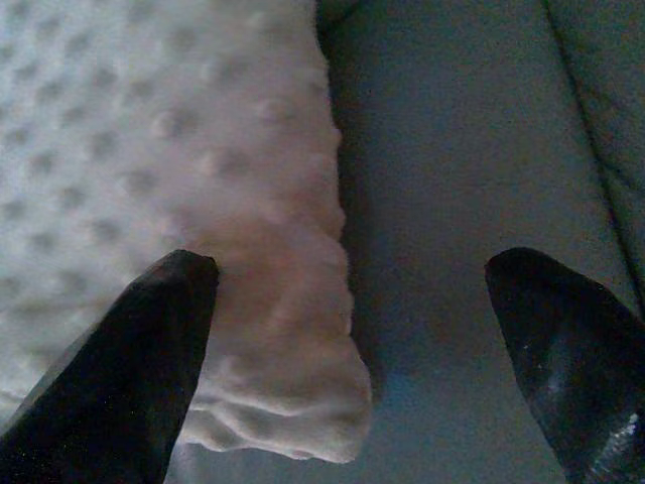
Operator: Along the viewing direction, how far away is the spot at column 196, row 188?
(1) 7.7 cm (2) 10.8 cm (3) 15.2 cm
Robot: 2
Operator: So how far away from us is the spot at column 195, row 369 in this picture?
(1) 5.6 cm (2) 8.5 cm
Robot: 2
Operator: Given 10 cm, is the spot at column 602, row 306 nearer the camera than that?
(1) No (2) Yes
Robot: 2
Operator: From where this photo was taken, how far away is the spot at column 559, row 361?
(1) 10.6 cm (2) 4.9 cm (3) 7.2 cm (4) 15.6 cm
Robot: 3
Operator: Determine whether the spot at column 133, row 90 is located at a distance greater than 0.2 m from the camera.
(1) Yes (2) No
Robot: 2
